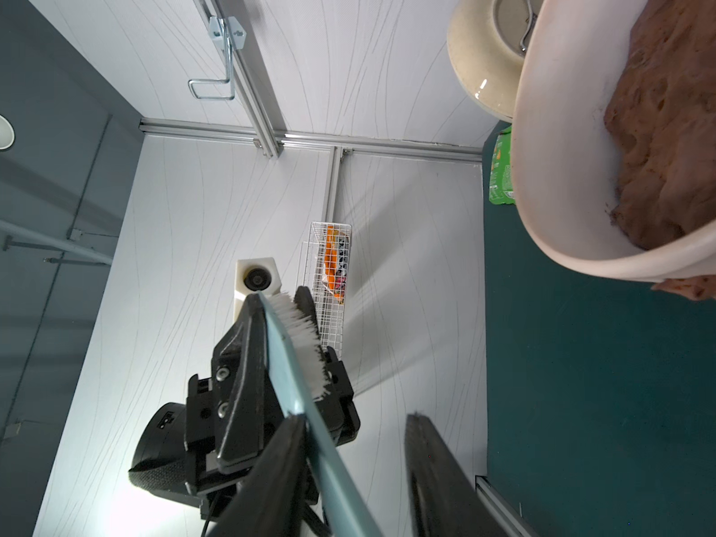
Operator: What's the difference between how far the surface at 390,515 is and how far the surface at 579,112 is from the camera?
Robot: 41.2 centimetres
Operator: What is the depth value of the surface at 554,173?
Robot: 22.3 centimetres
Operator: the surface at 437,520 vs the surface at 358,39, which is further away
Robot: the surface at 358,39
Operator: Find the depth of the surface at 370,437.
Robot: 66.1 centimetres
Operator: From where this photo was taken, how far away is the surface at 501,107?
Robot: 33.6 centimetres
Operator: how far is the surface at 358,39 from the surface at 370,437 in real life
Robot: 74.9 centimetres
